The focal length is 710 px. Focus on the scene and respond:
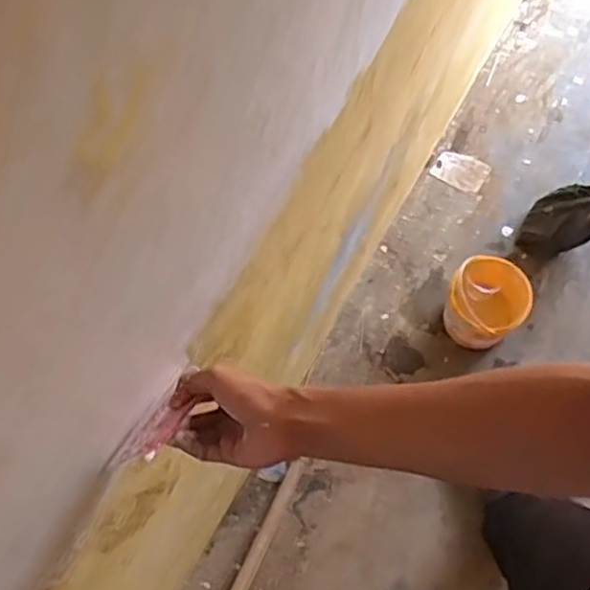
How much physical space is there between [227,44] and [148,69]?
0.10 m

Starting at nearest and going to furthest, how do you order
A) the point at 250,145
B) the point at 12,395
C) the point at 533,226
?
1. the point at 12,395
2. the point at 250,145
3. the point at 533,226

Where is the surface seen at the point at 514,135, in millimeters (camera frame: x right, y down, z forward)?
(513, -372, 1642)

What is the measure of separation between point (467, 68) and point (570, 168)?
0.36 meters

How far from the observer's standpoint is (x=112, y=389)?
1.874 feet

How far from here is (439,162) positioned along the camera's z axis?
5.330ft

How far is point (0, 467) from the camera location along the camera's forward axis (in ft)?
1.55

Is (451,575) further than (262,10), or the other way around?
(451,575)

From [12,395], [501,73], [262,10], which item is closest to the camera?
[12,395]

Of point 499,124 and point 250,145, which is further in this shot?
point 499,124

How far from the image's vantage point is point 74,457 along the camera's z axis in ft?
1.83

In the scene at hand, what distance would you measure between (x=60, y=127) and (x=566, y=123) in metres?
1.53

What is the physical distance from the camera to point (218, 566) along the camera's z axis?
4.432ft

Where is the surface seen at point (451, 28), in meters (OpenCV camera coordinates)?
(0.281, -0.478, 1.260)

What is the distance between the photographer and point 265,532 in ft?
4.52

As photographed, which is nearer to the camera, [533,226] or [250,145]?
[250,145]

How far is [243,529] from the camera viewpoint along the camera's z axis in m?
1.38

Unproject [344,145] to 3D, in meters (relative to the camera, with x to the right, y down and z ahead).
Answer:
(0.061, -0.187, 0.877)

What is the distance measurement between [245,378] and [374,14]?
42.4cm

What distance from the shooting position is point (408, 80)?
102.4 cm

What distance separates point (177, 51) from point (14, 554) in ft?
1.35

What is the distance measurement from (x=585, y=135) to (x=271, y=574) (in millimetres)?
1200

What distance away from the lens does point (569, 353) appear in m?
1.47
